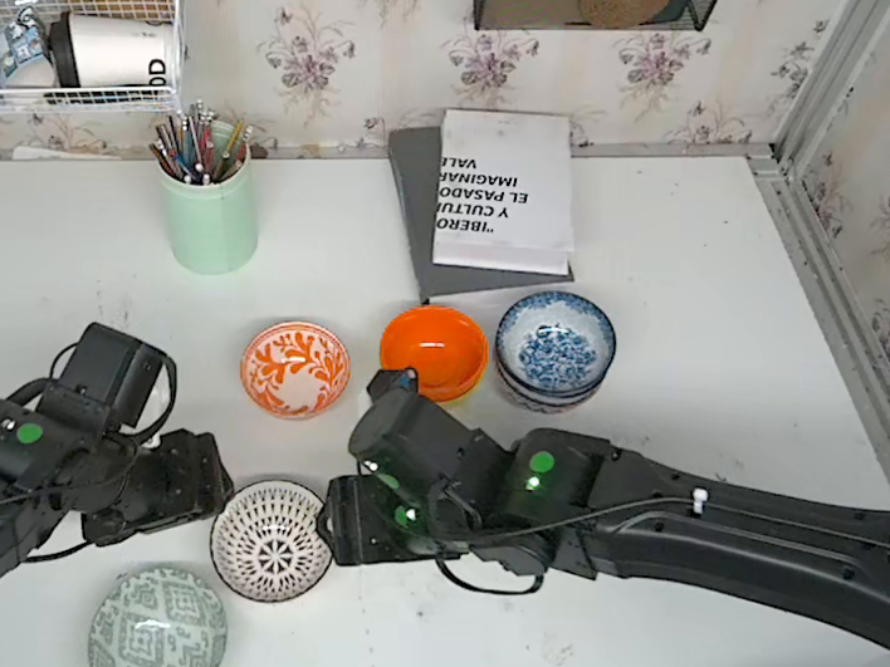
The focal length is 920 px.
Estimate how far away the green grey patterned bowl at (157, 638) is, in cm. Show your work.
Edge pixels: (89, 638), (225, 638)
True size ≈ 11.8 cm
Size in pixels = 225 - 89 = 136 px
Depth = focal length · true size / size in pixels = 920 · 11.8 / 136 = 79.8 cm
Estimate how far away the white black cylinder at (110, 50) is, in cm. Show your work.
Edge pixels: (48, 50), (172, 50)
True size ≈ 12.4 cm
Size in pixels = 172 - 48 = 124 px
Depth = focal length · true size / size in pixels = 920 · 12.4 / 124 = 92.0 cm
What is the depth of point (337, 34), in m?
1.151
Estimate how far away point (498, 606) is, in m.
0.858
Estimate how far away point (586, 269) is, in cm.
111.8
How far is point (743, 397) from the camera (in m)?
0.981
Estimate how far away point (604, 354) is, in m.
0.942
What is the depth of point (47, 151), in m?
1.250
